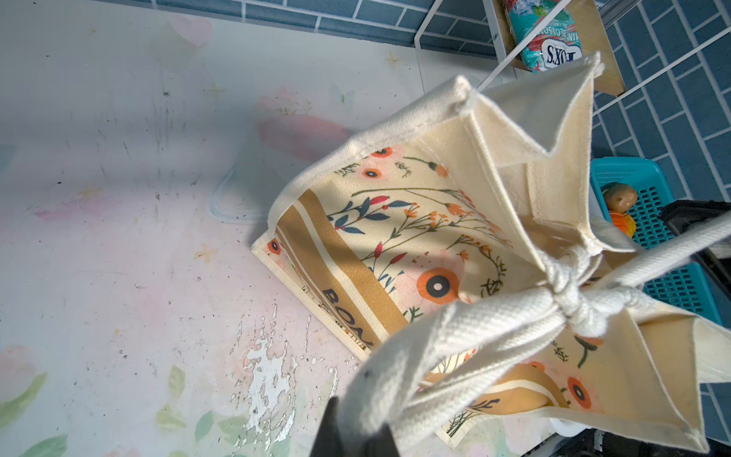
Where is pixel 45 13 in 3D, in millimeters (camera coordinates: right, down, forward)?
(-392, -247, 336)

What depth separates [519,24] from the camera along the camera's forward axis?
38.6cm

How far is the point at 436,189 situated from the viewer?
14.9cm

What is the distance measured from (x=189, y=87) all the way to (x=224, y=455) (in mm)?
432

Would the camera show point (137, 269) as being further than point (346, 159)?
Yes

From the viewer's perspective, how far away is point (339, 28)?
1.751ft

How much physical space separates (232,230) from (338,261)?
0.190 m

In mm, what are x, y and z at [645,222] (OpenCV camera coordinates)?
(620, -10, 657)

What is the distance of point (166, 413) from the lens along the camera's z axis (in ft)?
0.892

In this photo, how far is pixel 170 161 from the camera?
34.2 cm

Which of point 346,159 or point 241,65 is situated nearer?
point 346,159

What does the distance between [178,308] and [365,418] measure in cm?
32.5

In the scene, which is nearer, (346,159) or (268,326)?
(346,159)

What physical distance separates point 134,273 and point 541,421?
0.622 meters

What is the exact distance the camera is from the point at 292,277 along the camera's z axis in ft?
1.196

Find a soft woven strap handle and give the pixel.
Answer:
(457, 333)

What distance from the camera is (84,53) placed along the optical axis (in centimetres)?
33.9

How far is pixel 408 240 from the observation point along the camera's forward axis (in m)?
0.218
